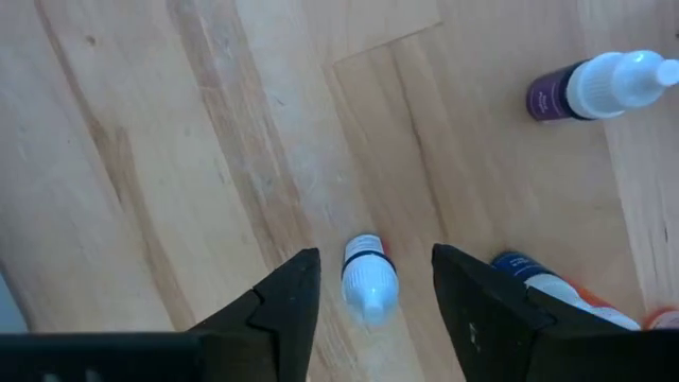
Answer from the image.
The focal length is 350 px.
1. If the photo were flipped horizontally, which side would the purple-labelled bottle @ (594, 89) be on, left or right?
left
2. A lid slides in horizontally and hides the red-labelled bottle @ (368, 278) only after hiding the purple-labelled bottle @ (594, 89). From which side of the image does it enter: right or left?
right
